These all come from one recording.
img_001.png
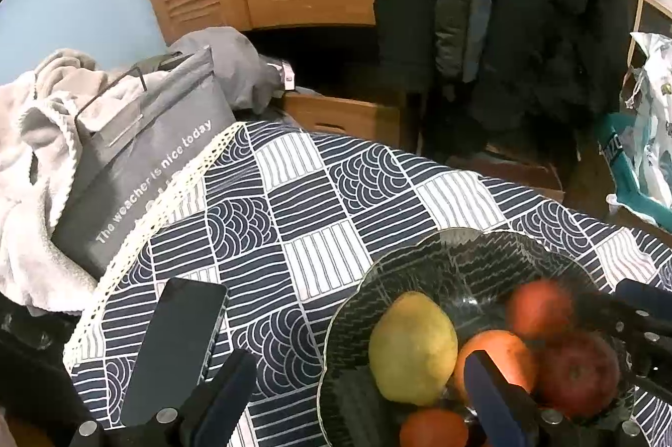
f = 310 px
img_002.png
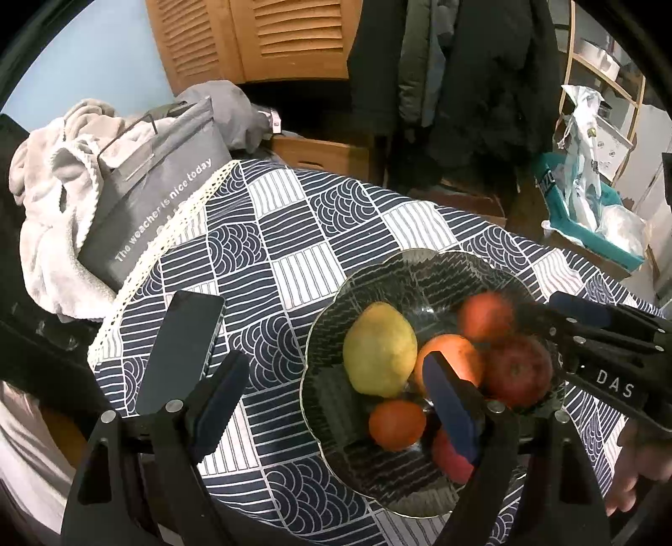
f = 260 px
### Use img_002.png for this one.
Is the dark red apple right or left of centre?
right

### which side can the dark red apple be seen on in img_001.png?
right

